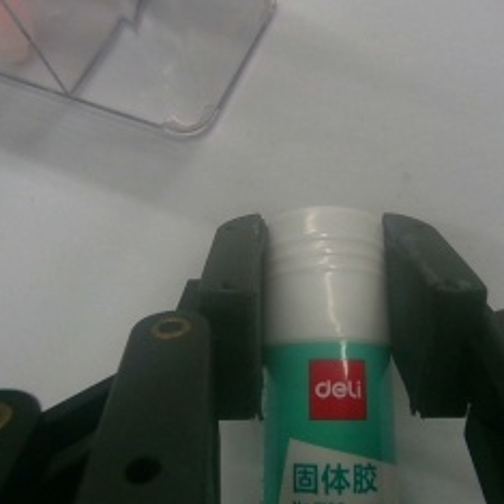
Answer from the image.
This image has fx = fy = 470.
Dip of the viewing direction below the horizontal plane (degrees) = 68
